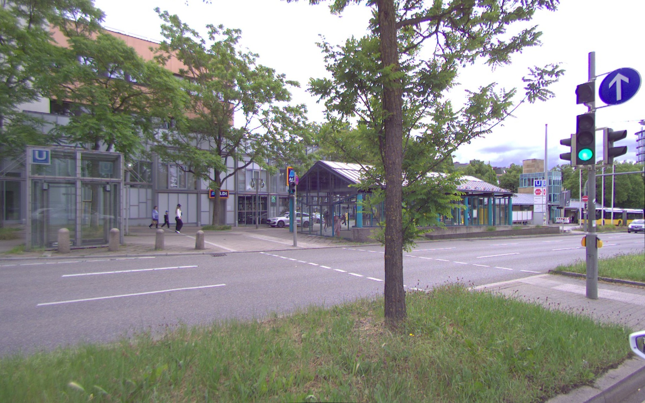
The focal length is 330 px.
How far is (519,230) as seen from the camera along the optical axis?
2636cm

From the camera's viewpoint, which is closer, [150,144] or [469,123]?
[469,123]

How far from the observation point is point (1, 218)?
21323 millimetres

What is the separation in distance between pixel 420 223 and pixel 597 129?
464 cm

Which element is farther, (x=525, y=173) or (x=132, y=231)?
(x=525, y=173)

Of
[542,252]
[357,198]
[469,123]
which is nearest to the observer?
[469,123]

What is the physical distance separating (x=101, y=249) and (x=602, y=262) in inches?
599

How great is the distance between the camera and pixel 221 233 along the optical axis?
19366mm

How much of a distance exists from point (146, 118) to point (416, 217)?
61.0 feet

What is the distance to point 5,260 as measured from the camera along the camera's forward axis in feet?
32.2

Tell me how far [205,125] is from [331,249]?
45.9ft

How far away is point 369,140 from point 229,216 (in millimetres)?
28383

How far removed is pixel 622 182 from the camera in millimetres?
68713

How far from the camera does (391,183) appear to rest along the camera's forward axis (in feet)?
10.9

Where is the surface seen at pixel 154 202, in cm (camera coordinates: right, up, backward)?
(-1363, 13, -2639)

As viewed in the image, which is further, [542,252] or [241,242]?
[241,242]

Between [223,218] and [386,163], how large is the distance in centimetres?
2869

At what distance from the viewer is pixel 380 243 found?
11.5ft

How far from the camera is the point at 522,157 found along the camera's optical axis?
210 ft

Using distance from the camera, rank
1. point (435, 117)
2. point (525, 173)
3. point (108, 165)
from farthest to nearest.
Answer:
point (525, 173)
point (108, 165)
point (435, 117)

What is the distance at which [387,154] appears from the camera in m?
3.28

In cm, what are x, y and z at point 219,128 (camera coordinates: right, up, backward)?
(-804, 551, -2513)

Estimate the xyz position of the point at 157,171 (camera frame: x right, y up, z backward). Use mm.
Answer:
(-13565, 2516, -26758)
